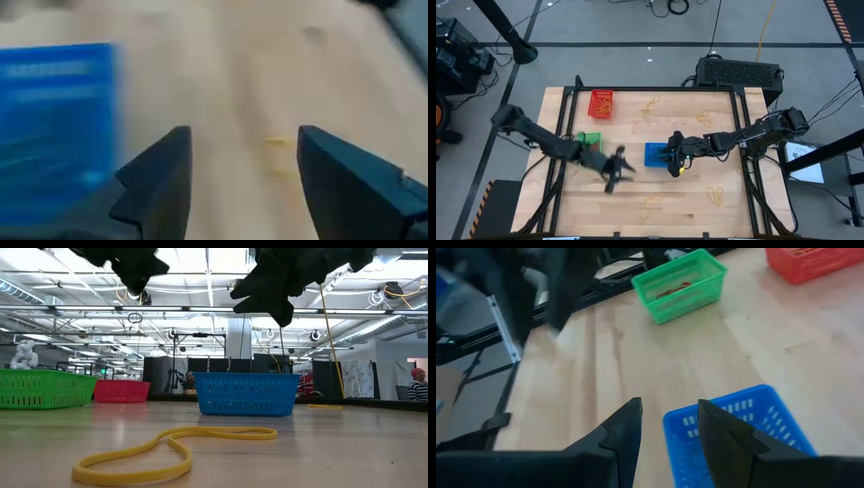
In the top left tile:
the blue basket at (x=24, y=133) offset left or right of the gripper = 153mm to the left.
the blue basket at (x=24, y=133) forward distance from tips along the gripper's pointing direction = 172mm.
